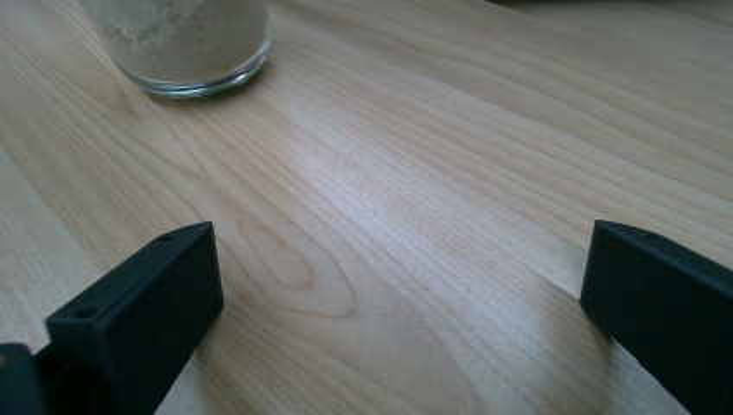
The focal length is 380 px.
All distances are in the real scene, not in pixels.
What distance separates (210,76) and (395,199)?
10.0cm

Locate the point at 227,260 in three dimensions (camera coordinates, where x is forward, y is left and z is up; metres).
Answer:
(0.125, 0.046, -0.018)

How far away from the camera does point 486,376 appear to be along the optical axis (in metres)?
0.104

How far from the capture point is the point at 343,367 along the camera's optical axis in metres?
0.105

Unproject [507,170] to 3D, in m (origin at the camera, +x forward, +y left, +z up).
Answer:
(0.148, -0.056, 0.015)

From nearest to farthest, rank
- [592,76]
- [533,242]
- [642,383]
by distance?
[642,383], [533,242], [592,76]

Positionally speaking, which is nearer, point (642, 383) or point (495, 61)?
point (642, 383)

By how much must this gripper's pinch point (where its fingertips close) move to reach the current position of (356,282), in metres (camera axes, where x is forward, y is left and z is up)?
(0.008, 0.012, -0.018)

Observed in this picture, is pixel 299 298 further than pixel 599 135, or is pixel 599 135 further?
pixel 599 135

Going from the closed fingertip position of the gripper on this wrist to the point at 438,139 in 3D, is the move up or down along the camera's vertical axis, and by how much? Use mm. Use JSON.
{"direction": "up", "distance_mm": 35}

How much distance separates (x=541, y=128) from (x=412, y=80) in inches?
2.54

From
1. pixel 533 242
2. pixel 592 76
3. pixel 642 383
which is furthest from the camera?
pixel 592 76

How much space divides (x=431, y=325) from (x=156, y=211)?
0.342ft

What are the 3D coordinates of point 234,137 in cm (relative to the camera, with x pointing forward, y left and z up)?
(16.1, 5.6, 3.0)

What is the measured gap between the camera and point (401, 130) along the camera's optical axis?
6.42 inches

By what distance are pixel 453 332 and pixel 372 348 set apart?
24 millimetres

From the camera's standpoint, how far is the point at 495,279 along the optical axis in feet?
0.400

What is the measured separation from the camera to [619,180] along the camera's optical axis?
0.147 meters

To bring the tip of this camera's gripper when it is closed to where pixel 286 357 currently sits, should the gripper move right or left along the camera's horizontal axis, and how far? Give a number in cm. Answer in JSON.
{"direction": "left", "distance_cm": 3.1}

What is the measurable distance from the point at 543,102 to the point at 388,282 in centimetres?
11.9

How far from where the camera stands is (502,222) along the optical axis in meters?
0.134

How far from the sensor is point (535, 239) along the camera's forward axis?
13.0 centimetres

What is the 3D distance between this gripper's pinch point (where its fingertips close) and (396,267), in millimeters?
17

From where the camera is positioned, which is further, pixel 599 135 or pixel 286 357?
pixel 599 135

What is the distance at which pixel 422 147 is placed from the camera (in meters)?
0.156

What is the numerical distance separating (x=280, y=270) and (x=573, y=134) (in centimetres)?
13.4

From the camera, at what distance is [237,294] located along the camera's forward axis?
0.385 feet
